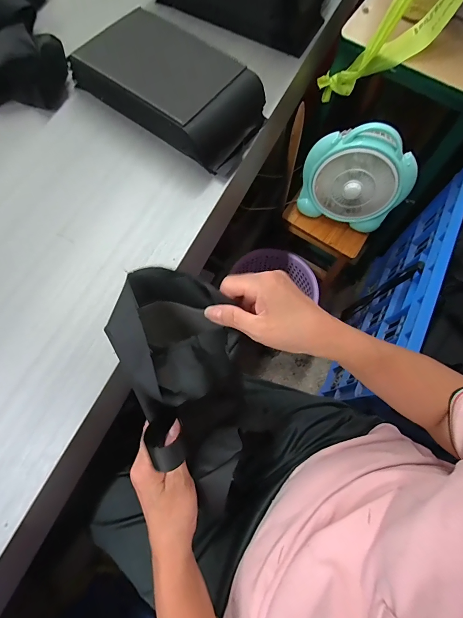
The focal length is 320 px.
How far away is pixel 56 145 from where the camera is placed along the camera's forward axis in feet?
1.66

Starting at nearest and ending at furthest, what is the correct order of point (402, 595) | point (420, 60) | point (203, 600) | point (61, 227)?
point (402, 595) < point (203, 600) < point (61, 227) < point (420, 60)

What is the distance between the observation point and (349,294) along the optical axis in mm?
1174

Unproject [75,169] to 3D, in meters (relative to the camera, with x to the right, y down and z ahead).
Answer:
(-0.241, -0.214, 0.490)

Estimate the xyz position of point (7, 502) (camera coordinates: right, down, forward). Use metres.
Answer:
(-0.245, 0.211, 0.347)

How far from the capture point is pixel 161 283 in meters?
0.33

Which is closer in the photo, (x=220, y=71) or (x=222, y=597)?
(x=222, y=597)

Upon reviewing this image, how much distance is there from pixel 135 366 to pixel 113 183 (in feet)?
1.08

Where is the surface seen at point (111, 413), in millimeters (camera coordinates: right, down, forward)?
(-187, 162, 493)

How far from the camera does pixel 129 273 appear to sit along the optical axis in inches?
13.59

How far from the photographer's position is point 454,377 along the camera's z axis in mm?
359

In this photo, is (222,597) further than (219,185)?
No

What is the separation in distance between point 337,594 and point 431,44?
0.83m

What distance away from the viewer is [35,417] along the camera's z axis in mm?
378

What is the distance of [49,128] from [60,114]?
3.5 cm

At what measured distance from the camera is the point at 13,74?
482 mm

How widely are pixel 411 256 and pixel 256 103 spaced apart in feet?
1.92

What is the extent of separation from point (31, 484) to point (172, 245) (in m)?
0.34

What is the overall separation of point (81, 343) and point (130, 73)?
39.9 centimetres

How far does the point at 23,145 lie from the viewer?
0.51 m

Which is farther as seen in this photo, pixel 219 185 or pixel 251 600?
pixel 219 185

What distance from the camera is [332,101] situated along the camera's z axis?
0.74 m

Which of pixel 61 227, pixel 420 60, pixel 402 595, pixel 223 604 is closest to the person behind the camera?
pixel 402 595
